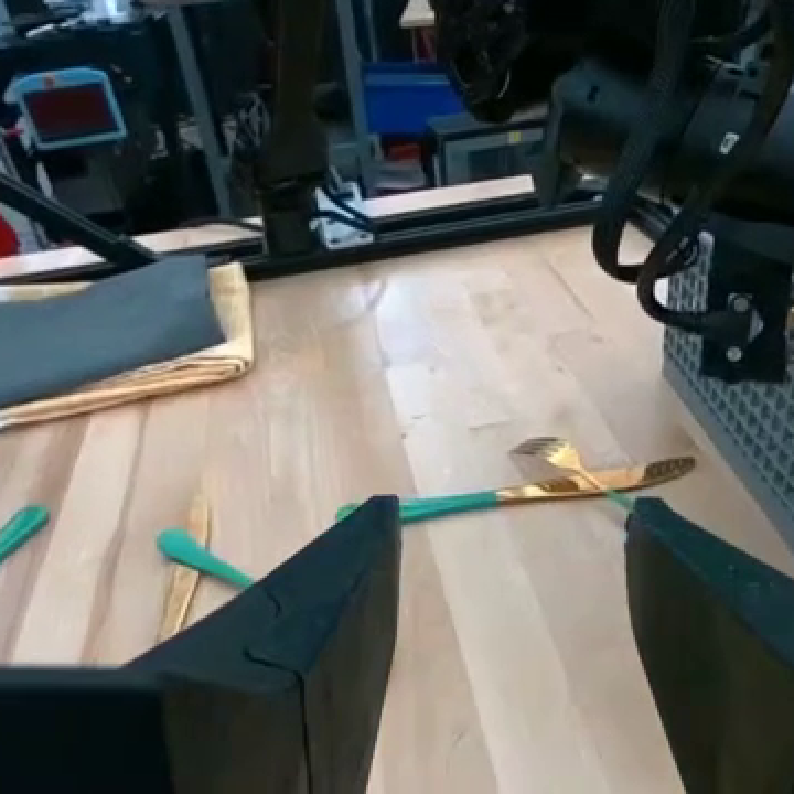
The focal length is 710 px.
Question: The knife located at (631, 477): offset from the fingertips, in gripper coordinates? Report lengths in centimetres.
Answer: 10.3 centimeters right / 14.5 centimeters down / 30.2 centimeters forward.

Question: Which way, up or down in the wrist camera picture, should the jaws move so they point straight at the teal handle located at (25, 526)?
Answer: Down.

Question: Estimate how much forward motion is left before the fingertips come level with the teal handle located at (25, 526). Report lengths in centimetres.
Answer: 29.7 centimeters.

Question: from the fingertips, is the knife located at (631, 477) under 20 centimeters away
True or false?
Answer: False.

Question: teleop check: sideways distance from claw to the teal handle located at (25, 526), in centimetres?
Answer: 28.1 centimeters left.

